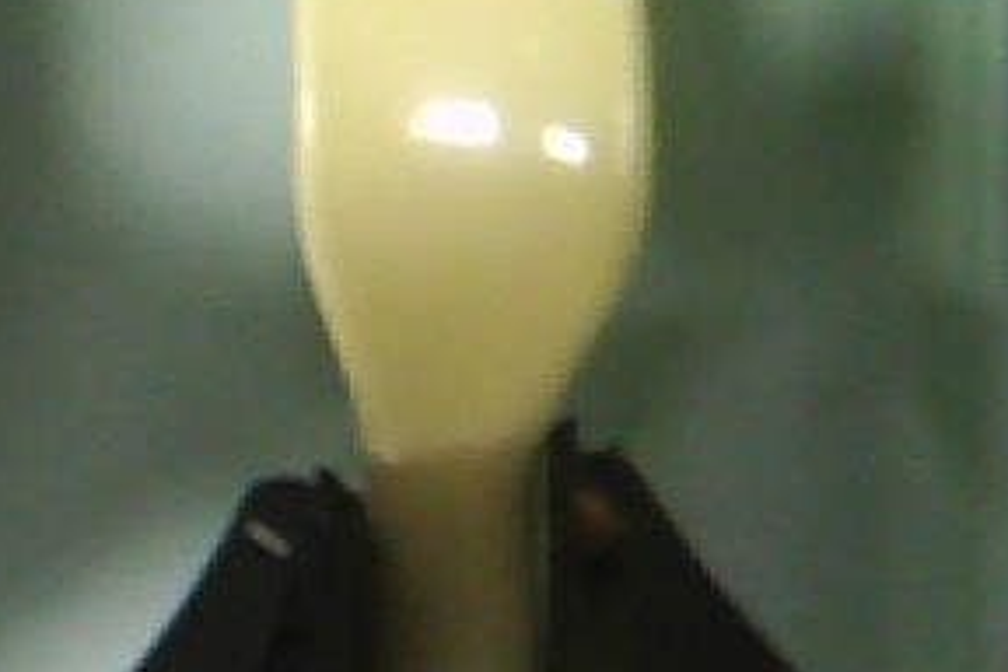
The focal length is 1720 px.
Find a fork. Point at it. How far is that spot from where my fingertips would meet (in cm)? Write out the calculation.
Where the fingertips would meet: pixel (460, 607), depth ≈ 11.7 cm
Fork: pixel (470, 54), depth ≈ 11.4 cm
Forward = object depth - fingertip depth = 11.4 - 11.7 = -0.3 cm
Right of the fingertips ≈ 0.1 cm
Down from the fingertips ≈ -3.7 cm
Straight-line distance = √(forward² + right² + down²) = √((-0.3)² + 0.1² + (-3.7)²) = 3.7 cm
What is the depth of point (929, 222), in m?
0.133
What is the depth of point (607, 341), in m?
0.137
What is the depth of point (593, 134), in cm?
11.1
